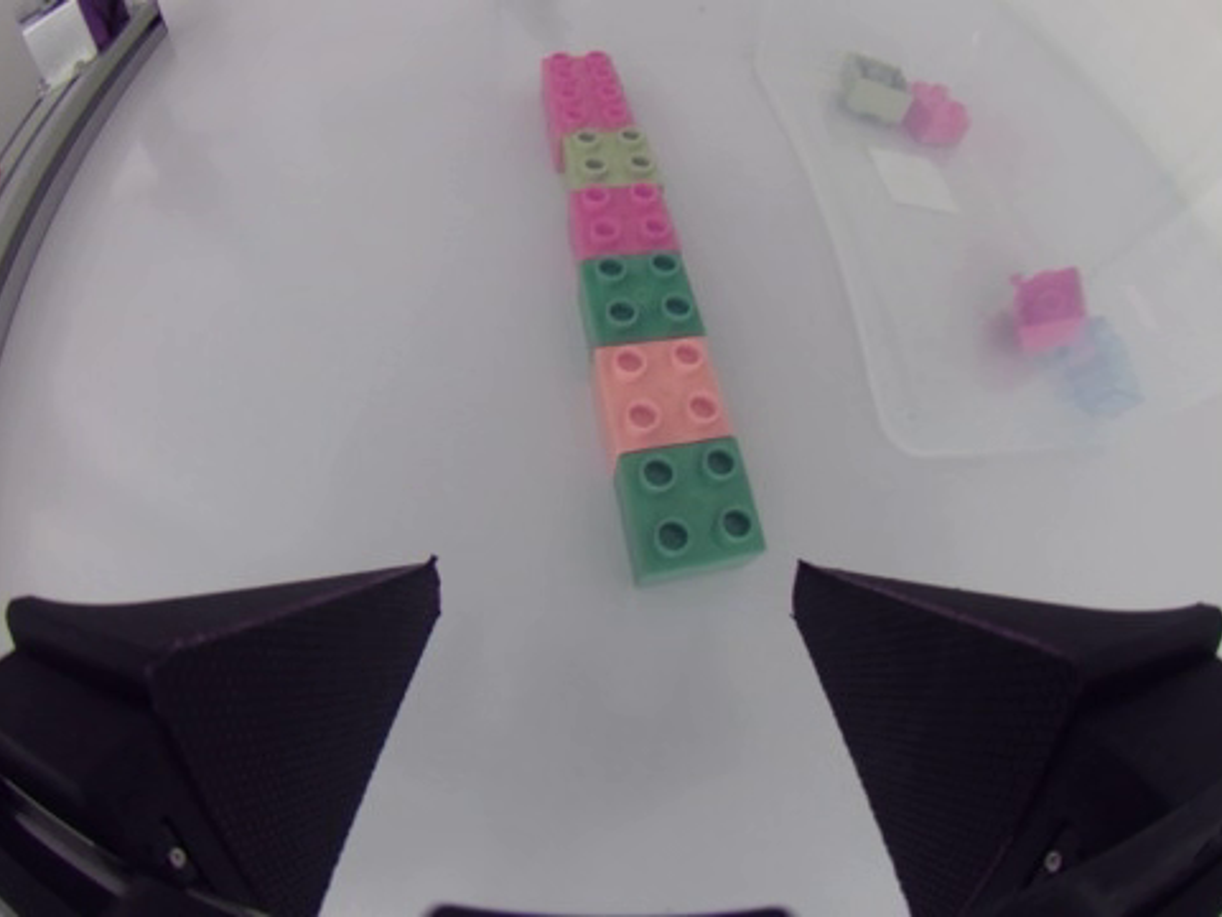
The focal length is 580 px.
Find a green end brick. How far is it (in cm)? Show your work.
Position in the image: (691, 505)
Endpoints: (624, 522), (752, 496)
Size in the image = sqrt((752 - 624)**2 + (522 - 496)**2) = 131 px
True size ~ 3.3 cm
Distance from the camera = focal length * true size / size in the image = 580 * 3.3 / 131 = 14.6 cm
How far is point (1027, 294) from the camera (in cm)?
18.7
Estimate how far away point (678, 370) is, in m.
0.156
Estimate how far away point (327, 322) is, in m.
0.176
